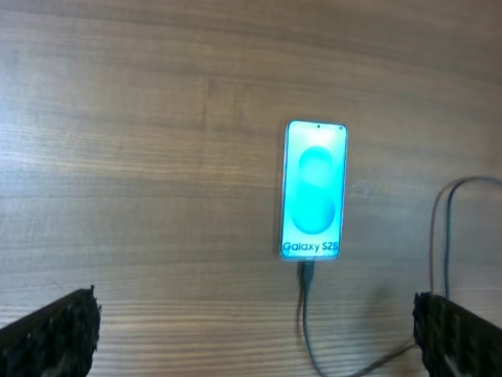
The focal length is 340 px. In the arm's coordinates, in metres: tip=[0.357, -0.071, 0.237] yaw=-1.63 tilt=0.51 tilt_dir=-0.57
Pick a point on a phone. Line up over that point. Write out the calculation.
Phone: pixel (317, 140)
Where the gripper would land: (194, 217)
Gap right in the picture ≈ 0.126 m
Gap up in the picture ≈ 0.082 m
Picture right, in the arm's axes = (cos(yaw), sin(yaw)) = (cos(-1.63), sin(-1.63)) = (-0.059, -0.998)
Picture up, in the arm's axes = (-sin(yaw), cos(yaw)) = (0.998, -0.059)
Move = gap right · picture right + gap up · picture up = 0.126 · (-0.059, -0.998) + 0.082 · (0.998, -0.059) = (0.074, -0.131) m
New position = tip + move = (0.357, -0.071) + (0.074, -0.131) = (0.431, -0.202) m
Length of the move = √(0.074² + (-0.131)²) = 0.150 m
Lined up to begin with (within 0.02 m)? 0.150 ≥ 0.02, so no
